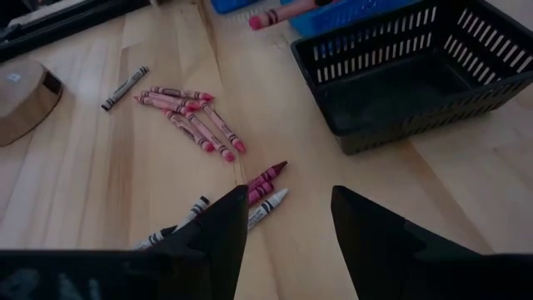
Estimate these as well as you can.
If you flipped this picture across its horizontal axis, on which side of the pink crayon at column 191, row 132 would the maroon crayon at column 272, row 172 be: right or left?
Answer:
right
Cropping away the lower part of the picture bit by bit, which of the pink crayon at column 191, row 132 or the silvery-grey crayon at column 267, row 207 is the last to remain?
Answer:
the pink crayon
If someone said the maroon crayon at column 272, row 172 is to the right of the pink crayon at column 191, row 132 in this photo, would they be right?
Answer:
yes
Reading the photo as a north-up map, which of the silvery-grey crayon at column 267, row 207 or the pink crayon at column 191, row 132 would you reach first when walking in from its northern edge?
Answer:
the pink crayon
